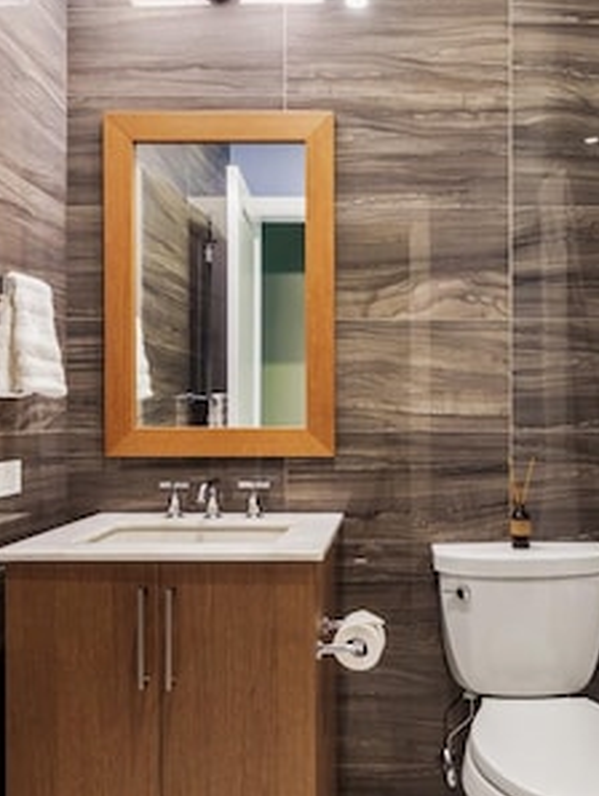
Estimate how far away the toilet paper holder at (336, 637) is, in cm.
187.0
